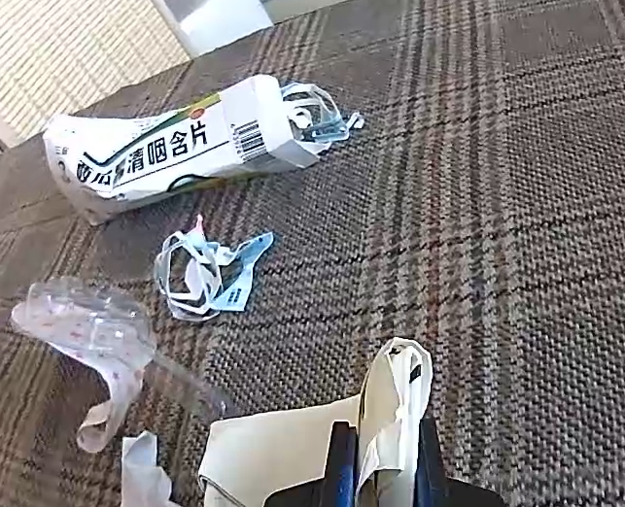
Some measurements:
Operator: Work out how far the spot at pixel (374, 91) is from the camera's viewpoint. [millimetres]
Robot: About 323mm
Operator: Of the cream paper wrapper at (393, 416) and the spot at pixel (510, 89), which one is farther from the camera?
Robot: The spot at pixel (510, 89)
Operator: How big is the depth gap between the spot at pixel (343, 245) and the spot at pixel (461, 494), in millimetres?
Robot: About 159mm
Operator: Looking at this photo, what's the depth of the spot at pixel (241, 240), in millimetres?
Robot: About 287mm
